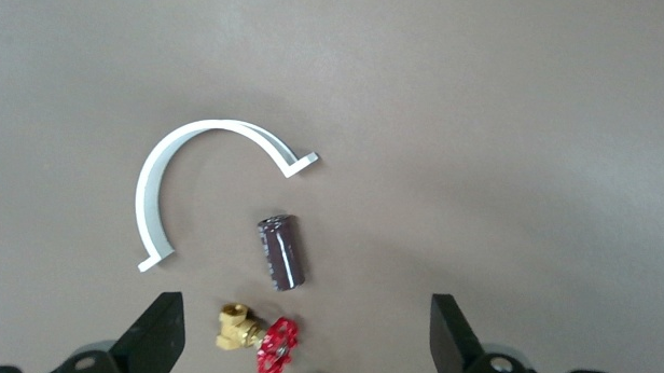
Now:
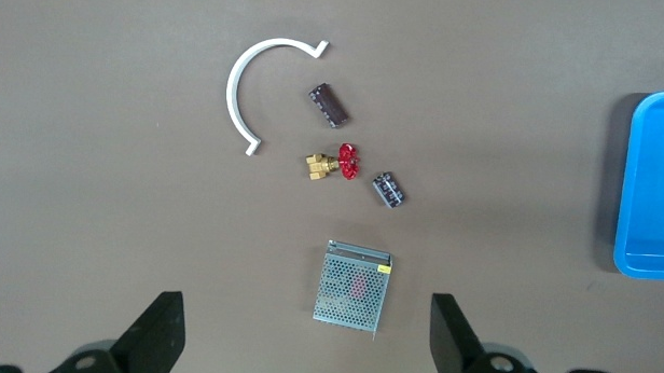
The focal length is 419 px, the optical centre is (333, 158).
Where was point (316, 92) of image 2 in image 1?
[270, 228]
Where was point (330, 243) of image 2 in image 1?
out of view
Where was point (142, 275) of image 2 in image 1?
out of view
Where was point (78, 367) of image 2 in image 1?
on the gripper
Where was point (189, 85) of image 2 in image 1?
[104, 133]
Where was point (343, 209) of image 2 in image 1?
out of view
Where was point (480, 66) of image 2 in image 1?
[537, 289]
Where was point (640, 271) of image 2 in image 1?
out of view
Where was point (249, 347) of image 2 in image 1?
out of view
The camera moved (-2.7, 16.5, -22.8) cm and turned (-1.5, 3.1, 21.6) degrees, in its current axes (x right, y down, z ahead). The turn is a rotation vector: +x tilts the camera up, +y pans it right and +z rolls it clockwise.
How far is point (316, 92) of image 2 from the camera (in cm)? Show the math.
In image 1: (270, 228)
Lens distortion: small
Corrected for the turn = (270, 228) rotated by (1.5, -3.1, -21.6) degrees = (276, 240)
Disparity in y = 240 - 92 = 148 px
Pixels from centre = 240 - 158 = 82 px
Depth = (focal length * move down - pixels from centre * move ahead) / disparity = (419 * 16.5 - 82 * (-22.8)) / 148 = (6913.5 - (-1869.6)) / 148 = 8783.1 / 148 = 59.3 cm
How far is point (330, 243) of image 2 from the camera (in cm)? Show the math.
In image 1: out of view, so can't triangulate
Depth: about 65.0 cm
